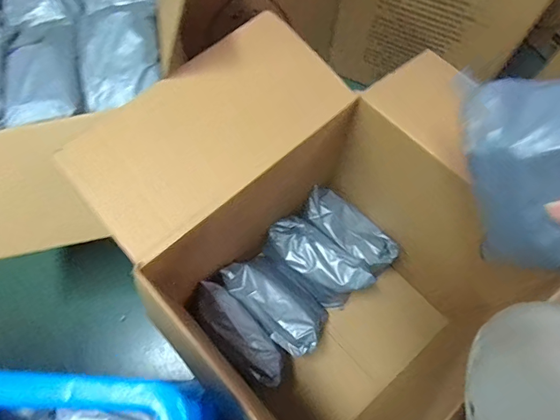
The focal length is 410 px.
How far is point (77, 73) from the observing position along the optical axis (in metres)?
0.541

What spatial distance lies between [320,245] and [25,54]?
0.529 meters

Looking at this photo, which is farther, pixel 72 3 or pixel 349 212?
pixel 349 212

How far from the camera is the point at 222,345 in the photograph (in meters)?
0.676

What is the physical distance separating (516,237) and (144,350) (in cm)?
68.5

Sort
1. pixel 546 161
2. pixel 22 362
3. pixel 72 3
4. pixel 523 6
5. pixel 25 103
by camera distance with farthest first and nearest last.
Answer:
pixel 22 362 > pixel 523 6 > pixel 72 3 > pixel 25 103 > pixel 546 161

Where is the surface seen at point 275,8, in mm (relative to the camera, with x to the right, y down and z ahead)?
(-10, -406, 831)

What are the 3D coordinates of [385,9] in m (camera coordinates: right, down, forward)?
(0.205, -0.390, 0.812)

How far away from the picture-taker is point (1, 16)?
22.81 inches

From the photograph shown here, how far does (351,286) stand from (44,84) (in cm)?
55.4

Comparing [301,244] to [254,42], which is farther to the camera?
[301,244]

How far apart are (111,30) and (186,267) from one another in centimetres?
35.7

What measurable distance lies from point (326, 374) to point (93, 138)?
558 millimetres

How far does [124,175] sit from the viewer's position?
0.482 m

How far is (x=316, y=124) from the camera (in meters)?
0.551

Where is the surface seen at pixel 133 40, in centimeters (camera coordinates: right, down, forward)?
(-19.3, -22.3, 53.8)

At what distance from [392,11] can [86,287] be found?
2.683 ft

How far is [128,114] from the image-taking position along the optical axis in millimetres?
499

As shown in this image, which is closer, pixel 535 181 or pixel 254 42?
pixel 535 181

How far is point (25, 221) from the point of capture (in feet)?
1.701

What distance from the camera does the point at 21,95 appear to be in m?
0.527

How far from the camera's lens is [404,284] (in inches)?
32.21

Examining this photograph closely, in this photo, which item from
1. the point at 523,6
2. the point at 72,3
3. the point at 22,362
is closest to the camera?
the point at 72,3
